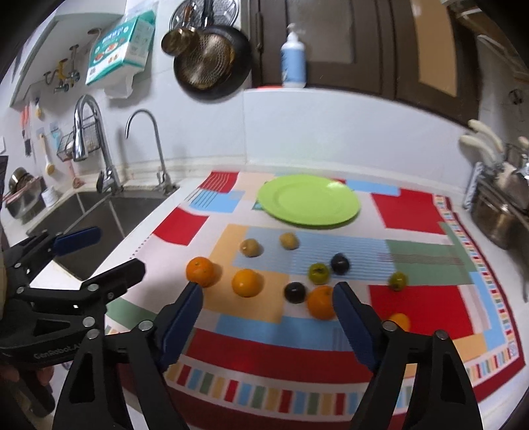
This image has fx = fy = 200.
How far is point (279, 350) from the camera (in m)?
0.187
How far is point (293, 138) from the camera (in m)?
0.483
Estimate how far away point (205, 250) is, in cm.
32.0
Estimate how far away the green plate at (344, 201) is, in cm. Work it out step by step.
Real size ≈ 21.9 cm
Edge pixels: (257, 194), (360, 207)
Size in pixels = √((360 - 257)² + (207 - 194)²) = 104 px
Distance = focal length × real size / size in pixels = 200 × 21.9 / 104 = 42.1 cm
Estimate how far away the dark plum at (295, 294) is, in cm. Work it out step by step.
Real size ≈ 2.7 cm
Edge pixels: (295, 281), (295, 304)
Size in pixels = 304 - 281 = 23 px
Distance = focal length × real size / size in pixels = 200 × 2.7 / 23 = 23.5 cm
